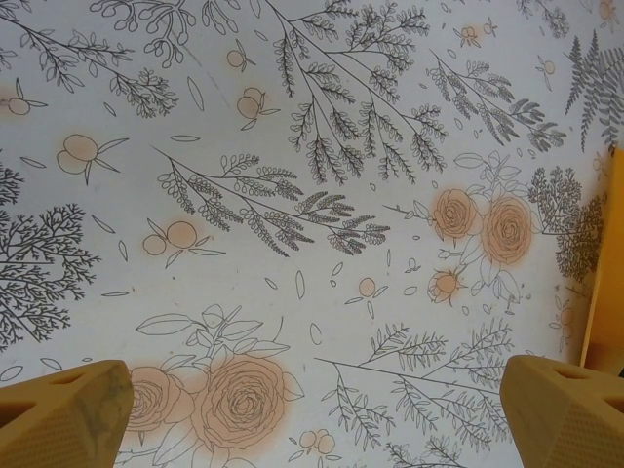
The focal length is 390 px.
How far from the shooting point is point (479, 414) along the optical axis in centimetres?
21.9

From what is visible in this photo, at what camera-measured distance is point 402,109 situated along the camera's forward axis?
192 millimetres

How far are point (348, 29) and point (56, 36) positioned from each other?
0.120 metres

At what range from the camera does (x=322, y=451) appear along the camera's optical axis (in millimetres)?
182

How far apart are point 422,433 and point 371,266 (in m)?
0.097

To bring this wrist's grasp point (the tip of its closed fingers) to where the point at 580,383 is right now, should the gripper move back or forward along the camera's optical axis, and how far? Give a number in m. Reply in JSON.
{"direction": "back", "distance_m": 0.020}

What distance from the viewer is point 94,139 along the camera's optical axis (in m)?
0.142

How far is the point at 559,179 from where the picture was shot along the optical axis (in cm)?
23.8

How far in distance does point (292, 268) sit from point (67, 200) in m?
0.092

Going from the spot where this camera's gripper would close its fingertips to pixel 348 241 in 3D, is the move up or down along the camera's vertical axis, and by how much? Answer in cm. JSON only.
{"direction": "up", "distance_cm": 3.1}

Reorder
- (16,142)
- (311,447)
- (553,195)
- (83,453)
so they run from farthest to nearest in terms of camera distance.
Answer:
(553,195)
(311,447)
(16,142)
(83,453)

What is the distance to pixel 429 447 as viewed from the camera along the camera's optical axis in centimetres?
20.7

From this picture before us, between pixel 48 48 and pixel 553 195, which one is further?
pixel 553 195

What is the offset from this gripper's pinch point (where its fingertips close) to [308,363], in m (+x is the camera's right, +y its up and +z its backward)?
(-0.002, -0.025, -0.084)

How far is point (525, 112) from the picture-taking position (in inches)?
8.86

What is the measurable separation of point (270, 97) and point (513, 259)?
16.7 centimetres

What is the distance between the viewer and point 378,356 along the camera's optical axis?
19.2 cm

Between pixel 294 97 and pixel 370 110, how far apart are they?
39mm

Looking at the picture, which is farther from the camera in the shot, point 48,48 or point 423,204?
point 423,204

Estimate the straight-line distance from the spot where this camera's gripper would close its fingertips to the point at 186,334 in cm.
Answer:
8.2

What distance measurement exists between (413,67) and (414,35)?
16 mm

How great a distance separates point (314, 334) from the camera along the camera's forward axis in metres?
0.178

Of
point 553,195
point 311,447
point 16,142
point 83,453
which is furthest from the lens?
point 553,195

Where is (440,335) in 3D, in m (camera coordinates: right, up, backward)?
(0.071, -0.055, -0.206)

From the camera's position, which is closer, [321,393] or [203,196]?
[203,196]

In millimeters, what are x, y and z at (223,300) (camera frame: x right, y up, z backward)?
(-35, -28, -162)

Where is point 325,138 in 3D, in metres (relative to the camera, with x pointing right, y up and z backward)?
(0.008, 0.044, -0.177)
